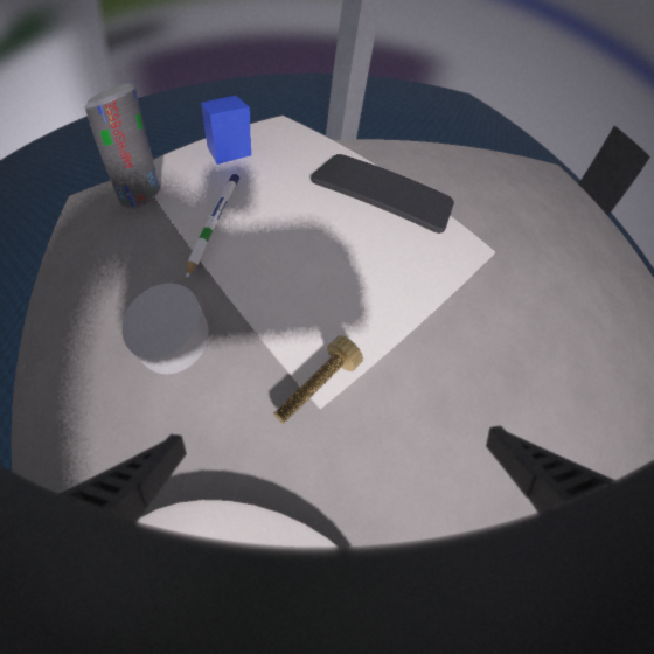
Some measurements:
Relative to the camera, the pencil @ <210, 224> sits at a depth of 25cm.
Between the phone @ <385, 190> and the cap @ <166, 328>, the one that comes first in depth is the cap.
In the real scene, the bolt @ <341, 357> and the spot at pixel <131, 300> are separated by 18cm, point to point.
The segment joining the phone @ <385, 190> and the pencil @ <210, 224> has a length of 19cm.
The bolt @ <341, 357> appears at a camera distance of 19cm.
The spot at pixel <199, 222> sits 27cm from the camera.
